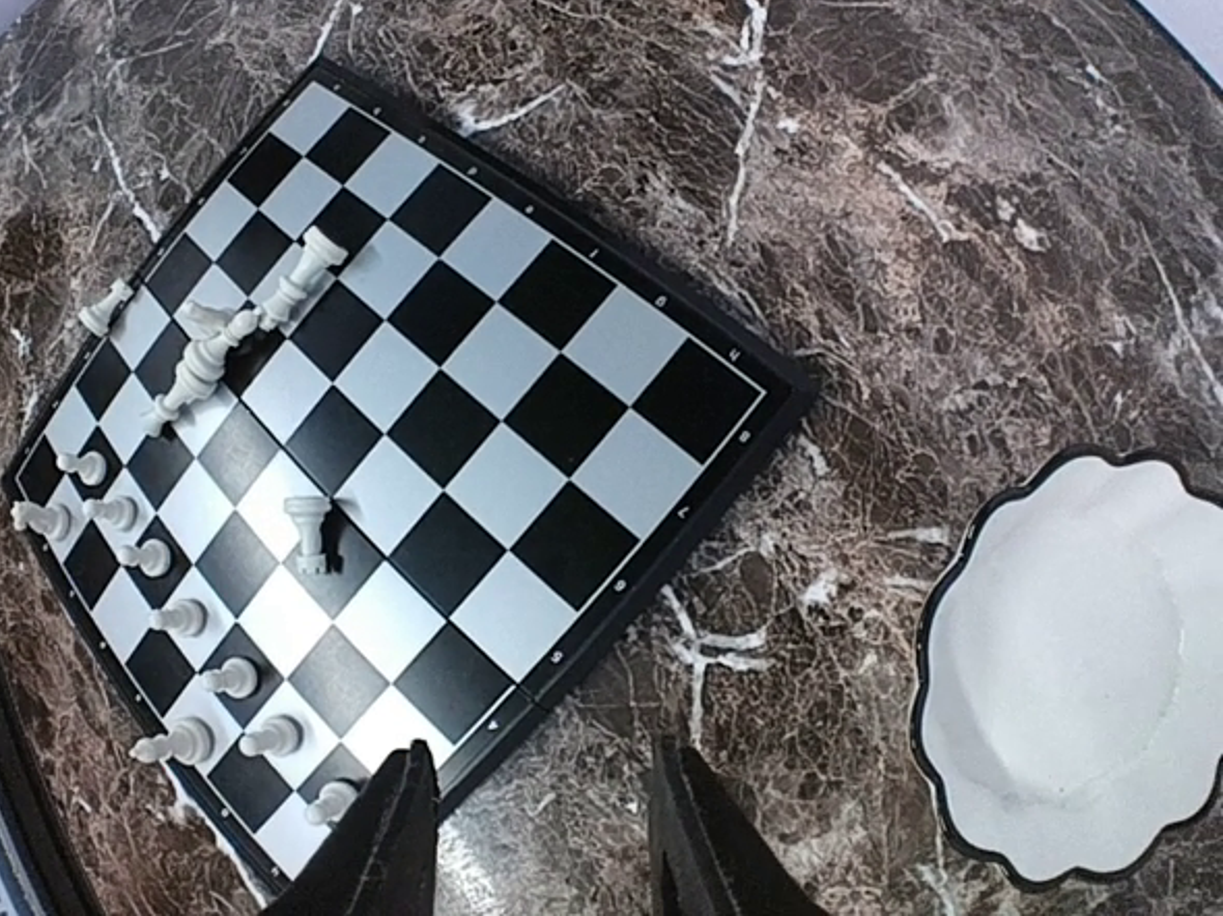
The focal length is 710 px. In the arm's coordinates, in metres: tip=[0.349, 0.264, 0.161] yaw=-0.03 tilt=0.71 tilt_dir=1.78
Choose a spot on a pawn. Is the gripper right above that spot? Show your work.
Pawn: at (276, 738)
Going straight down, the gripper lands at: (632, 669)
Error right in the image: about -0.127 m
Error up in the image: about -0.030 m
Image right, in the arm's axes = (cos(yaw), sin(yaw)) = (cos(-0.03), sin(-0.03)) = (1.000, -0.030)
Image up, in the arm's axes = (-sin(yaw), cos(yaw)) = (0.030, 1.000)
Move = error right * image right + error up * image up = -0.127 * (1.000, -0.030) + (-0.030) * (0.030, 1.000) = (-0.128, -0.026) m
Goal = tip + move = (0.349, 0.264) + (-0.128, -0.026) = (0.221, 0.238) m
Distance to move = sqrt((-0.128)^2 + (-0.026)^2) = 0.131 m
Lined up (within 0.02 m)? 0.131 >= 0.02, so no
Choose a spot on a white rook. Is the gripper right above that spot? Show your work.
White rook: at (322, 253)
Going straight down, the gripper lands at: (632, 669)
Error right in the image: about -0.112 m
Error up in the image: about 0.155 m
Image right, in the arm's axes = (cos(yaw), sin(yaw)) = (cos(-0.03), sin(-0.03)) = (1.000, -0.030)
Image up, in the arm's axes = (-sin(yaw), cos(yaw)) = (0.030, 1.000)
Move = error right * image right + error up * image up = -0.112 * (1.000, -0.030) + 0.155 * (0.030, 1.000) = (-0.107, 0.158) m
Goal = tip + move = (0.349, 0.264) + (-0.107, 0.158) = (0.242, 0.422) m
Distance to move = sqrt((-0.107)^2 + 0.158^2) = 0.191 m
Lined up (within 0.02 m)? 0.191 >= 0.02, so no
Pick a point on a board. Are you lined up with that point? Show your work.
Board: at (525, 413)
Going straight down, the gripper lands at: (632, 669)
Error right in the image: about -0.034 m
Error up in the image: about 0.089 m
Image right, in the arm's axes = (cos(yaw), sin(yaw)) = (cos(-0.03), sin(-0.03)) = (1.000, -0.030)
Image up, in the arm's axes = (-sin(yaw), cos(yaw)) = (0.030, 1.000)
Move = error right * image right + error up * image up = -0.034 * (1.000, -0.030) + 0.089 * (0.030, 1.000) = (-0.031, 0.090) m
Goal = tip + move = (0.349, 0.264) + (-0.031, 0.090) = (0.318, 0.354) m
Distance to move = sqrt((-0.031)^2 + 0.090^2) = 0.095 m
Lined up (within 0.02 m)? 0.095 >= 0.02, so no
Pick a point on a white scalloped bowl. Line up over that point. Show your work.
White scalloped bowl: at (1068, 707)
Going straight down, the gripper lands at: (632, 669)
Error right in the image: about 0.158 m
Error up in the image: about -0.025 m
Image right, in the arm's axes = (cos(yaw), sin(yaw)) = (cos(-0.03), sin(-0.03)) = (1.000, -0.030)
Image up, in the arm's axes = (-sin(yaw), cos(yaw)) = (0.030, 1.000)
Move = error right * image right + error up * image up = 0.158 * (1.000, -0.030) + (-0.025) * (0.030, 1.000) = (0.157, -0.030) m
Goal = tip + move = (0.349, 0.264) + (0.157, -0.030) = (0.506, 0.234) m
Distance to move = sqrt(0.157^2 + (-0.030)^2) = 0.160 m
Already lined up (within 0.02 m)? 0.160 >= 0.02, so no
